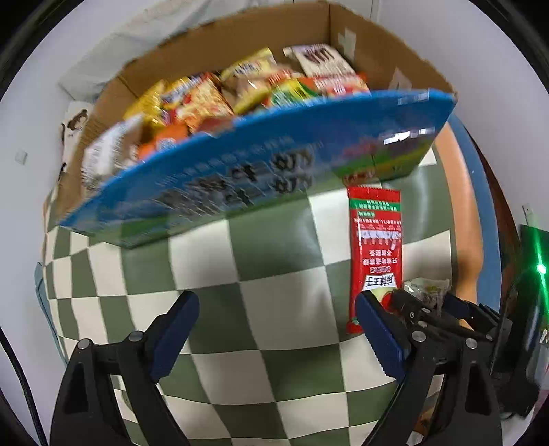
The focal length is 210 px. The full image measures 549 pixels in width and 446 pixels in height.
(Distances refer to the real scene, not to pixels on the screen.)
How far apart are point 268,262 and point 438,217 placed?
17.3 centimetres

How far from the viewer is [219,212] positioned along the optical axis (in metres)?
0.172

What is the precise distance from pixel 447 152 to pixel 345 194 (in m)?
0.139

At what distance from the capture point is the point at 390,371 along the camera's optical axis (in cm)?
6.1

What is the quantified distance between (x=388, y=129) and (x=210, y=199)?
0.416 ft

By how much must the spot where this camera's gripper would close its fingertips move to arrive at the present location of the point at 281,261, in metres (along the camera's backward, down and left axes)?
(-0.050, -0.010, -0.004)

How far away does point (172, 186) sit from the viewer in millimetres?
114

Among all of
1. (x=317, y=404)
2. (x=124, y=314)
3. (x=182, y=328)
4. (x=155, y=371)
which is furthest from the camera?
(x=124, y=314)

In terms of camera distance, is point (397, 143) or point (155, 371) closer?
point (155, 371)

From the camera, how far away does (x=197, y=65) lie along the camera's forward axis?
21.8 centimetres

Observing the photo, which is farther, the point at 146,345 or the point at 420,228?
the point at 420,228

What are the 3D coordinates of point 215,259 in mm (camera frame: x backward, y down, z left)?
(-191, 26, 57)

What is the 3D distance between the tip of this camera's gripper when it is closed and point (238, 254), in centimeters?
6.8

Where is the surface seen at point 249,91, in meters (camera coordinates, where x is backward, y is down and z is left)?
(-0.189, -0.152, 0.029)

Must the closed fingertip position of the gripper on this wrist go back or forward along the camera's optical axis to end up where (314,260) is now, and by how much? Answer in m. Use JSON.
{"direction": "forward", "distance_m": 0.045}

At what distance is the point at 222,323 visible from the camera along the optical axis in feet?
0.609

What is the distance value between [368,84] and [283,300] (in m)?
0.246

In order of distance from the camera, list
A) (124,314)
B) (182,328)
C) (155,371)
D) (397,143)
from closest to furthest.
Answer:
(155,371) < (182,328) < (397,143) < (124,314)

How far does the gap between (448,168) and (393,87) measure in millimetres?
103

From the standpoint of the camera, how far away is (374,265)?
0.163 m

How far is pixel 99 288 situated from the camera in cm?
20.3

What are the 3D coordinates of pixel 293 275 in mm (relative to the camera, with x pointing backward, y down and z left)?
(-177, 37, -14)

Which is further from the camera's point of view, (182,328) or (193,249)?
(193,249)

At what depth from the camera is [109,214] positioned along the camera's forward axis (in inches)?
4.67

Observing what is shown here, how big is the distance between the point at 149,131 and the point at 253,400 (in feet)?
1.038

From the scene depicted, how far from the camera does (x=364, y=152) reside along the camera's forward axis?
12.3 cm

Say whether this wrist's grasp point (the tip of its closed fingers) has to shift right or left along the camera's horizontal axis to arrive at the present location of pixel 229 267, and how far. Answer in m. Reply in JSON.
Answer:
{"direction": "left", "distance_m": 0.044}
